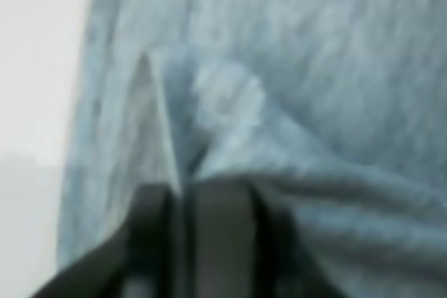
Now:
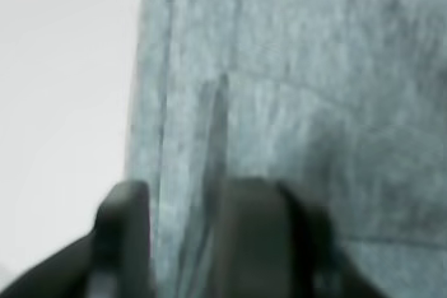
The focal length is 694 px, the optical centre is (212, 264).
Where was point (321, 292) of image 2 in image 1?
on the gripper
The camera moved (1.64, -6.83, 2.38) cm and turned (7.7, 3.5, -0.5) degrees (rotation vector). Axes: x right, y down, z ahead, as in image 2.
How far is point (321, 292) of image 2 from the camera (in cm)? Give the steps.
Match in image 1: it moves with the camera, so can't triangulate
Depth by eye ≈ 9.2 cm
